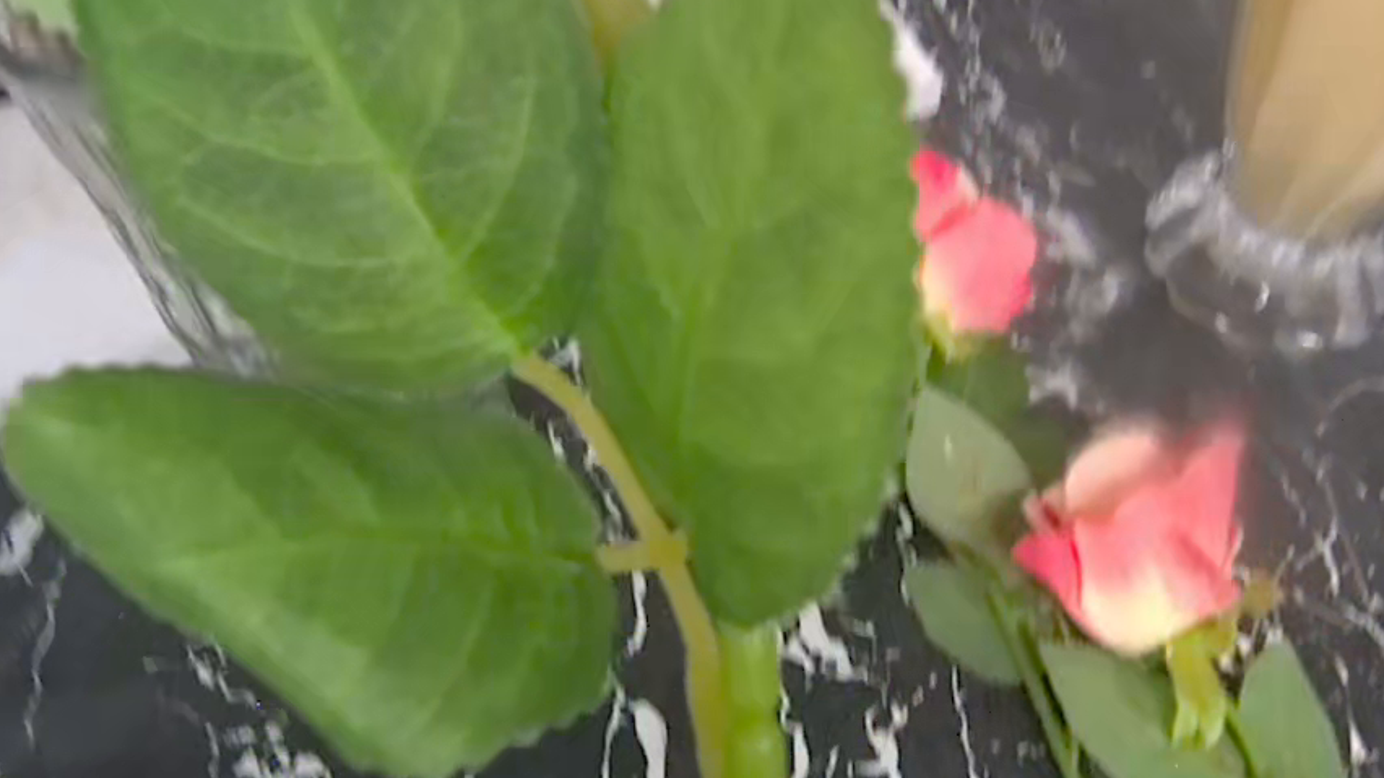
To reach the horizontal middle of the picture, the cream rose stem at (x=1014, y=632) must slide left.
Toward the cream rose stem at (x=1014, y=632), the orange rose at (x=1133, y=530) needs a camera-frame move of 1.0 inches left, 1.3 inches down and 1.1 inches forward.
